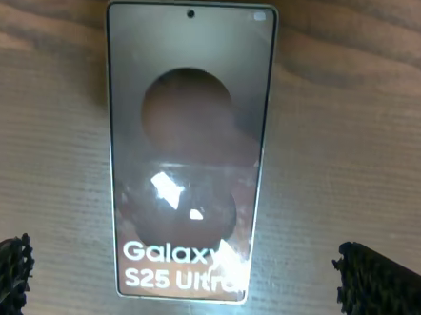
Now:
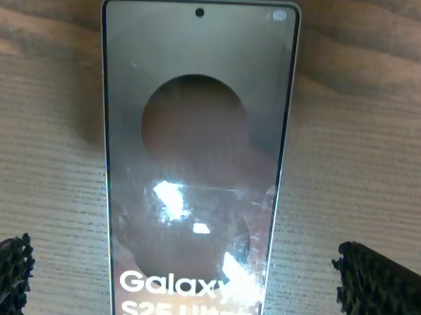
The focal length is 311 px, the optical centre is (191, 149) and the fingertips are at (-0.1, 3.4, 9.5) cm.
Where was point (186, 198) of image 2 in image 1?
[181, 176]
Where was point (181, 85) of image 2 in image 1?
[176, 76]
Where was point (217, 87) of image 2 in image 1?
[207, 78]
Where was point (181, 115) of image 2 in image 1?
[176, 103]
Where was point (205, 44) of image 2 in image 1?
[196, 41]
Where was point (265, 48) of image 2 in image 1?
[248, 44]
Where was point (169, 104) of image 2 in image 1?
[166, 93]
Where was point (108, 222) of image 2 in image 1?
[112, 198]
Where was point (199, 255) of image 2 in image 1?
[192, 227]
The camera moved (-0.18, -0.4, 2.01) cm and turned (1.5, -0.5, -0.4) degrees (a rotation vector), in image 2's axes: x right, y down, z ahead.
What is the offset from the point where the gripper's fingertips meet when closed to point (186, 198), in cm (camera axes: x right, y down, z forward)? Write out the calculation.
Match in image 1: (181, 176)
Lens distortion: small
With the camera's turn undone = (181, 176) rotated by (-1.5, 0.5, 0.4) degrees = (183, 184)
Parallax in y = 184 - 198 = -14 px
Pixels from centre = 184 - 149 = 35 px
Depth = (focal length · move down - pixels from centre · move ahead) / parallax = (311 · (-0.4) - 35 · 2.01) / (-14) = (-124.4 - 70.35) / (-14) = -194.75 / (-14) = 13.9 cm
Right of the camera = (x - centre x) · depth / focal length = (186 - 191) · 13.9 / 311 = -0.2 cm
Down from the camera = (y - centre y) · depth / focal length = (198 - 149) · 13.9 / 311 = 2.2 cm
Offset = (right, down, depth) - fingertips = (-0.2, 2.2, 13.9) - (-0.1, 3.4, 9.5) = (-0.1, -1.2, 4.4) cm
Would closing now pinch that exact spot? no
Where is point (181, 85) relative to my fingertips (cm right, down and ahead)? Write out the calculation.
Match in image 1: (176, 76)
Lens distortion: small
With the camera's turn undone = (176, 76) rotated by (-1.5, 0.5, 0.4) degrees = (179, 84)
Parallax in x = 179 - 181 = -2 px, too small to triangulate
Estimated depth ≈ 12.5 cm
Right of the camera = (x - centre x) · depth / focal length = (181 - 191) · 12.5 / 311 = -0.4 cm
Down from the camera = (y - centre y) · depth / focal length = (85 - 149) · 12.5 / 311 = -2.6 cm
Offset = (right, down, depth) - fingertips = (-0.4, -2.6, 12.5) - (-0.1, 3.4, 9.5) = (-0.3, -6.0, 3.0) cm
Would closing now pinch that exact spot? no
